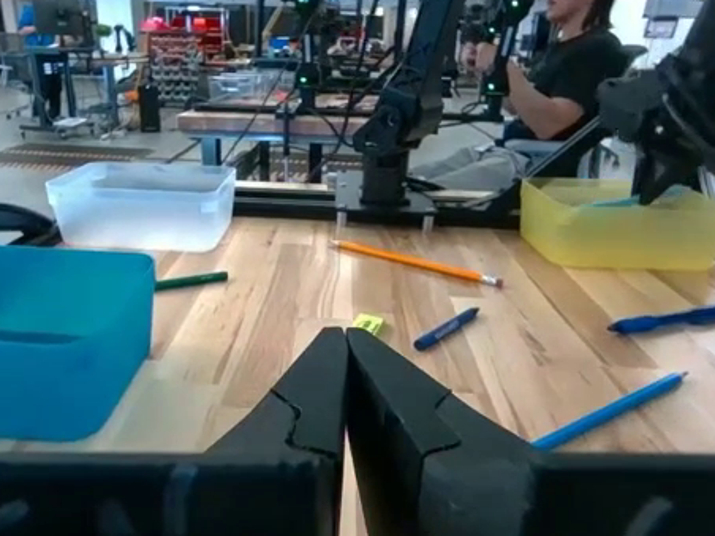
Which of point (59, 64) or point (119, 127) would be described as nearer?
point (59, 64)

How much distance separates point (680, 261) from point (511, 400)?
0.34m

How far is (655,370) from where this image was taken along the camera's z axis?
39.0cm

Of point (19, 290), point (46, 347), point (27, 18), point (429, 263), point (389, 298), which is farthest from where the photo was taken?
point (27, 18)

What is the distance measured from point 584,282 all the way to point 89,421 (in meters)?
0.46

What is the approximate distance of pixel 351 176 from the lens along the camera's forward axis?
2.479ft

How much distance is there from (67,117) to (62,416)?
5.49m

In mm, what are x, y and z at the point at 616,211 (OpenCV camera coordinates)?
(255, -57, 534)

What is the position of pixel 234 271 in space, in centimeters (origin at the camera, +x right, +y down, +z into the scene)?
(-12.1, 0.3, 49.6)

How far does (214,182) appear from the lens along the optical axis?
60.6 cm

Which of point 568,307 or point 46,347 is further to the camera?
point 568,307

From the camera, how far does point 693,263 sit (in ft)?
1.86

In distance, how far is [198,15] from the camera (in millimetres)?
4560

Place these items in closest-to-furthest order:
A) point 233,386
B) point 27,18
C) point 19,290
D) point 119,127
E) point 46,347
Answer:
point 46,347, point 233,386, point 19,290, point 27,18, point 119,127

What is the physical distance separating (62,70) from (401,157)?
5037 millimetres

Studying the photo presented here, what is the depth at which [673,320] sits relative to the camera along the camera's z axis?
1.494 feet

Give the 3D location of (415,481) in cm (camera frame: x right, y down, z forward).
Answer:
(0.7, 2.6, 6.3)

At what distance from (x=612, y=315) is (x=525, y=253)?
14.4cm

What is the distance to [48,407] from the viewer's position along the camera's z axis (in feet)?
0.86

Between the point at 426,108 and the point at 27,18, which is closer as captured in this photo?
the point at 426,108

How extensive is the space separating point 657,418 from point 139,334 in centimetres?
33.5

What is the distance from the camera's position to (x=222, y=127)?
1.60m

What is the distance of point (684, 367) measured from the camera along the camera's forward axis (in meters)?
0.40
